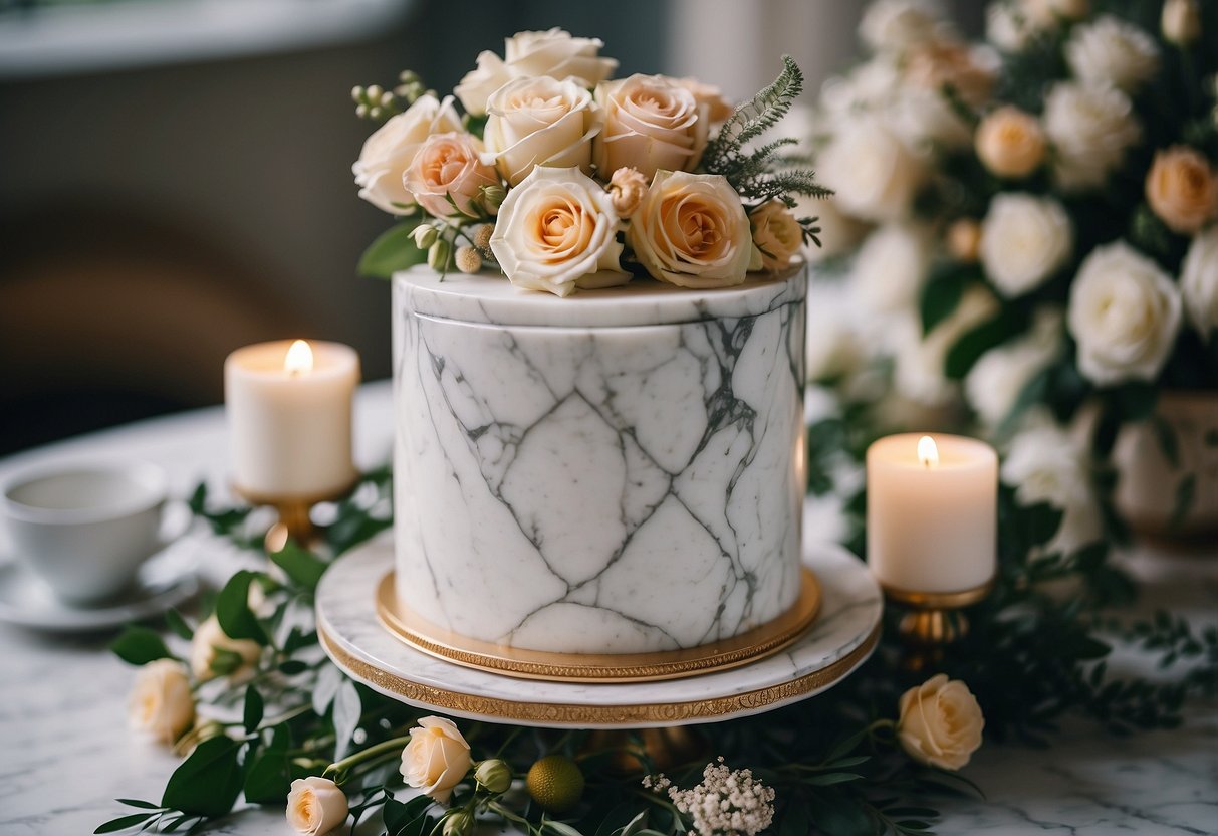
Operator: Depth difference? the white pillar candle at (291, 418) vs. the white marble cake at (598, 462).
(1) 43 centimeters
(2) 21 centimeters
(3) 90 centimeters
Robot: (2) 21 centimeters
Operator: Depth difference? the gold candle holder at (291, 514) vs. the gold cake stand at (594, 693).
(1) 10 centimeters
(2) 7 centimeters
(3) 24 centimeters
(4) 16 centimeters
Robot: (3) 24 centimeters
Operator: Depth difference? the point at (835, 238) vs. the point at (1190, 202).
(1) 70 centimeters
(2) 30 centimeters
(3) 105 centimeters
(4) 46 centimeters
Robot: (2) 30 centimeters
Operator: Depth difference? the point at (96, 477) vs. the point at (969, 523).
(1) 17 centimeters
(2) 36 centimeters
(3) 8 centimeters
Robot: (1) 17 centimeters
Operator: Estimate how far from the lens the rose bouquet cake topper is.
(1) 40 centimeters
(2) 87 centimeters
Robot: (2) 87 centimeters
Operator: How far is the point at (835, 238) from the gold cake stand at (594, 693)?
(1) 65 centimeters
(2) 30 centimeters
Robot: (1) 65 centimeters
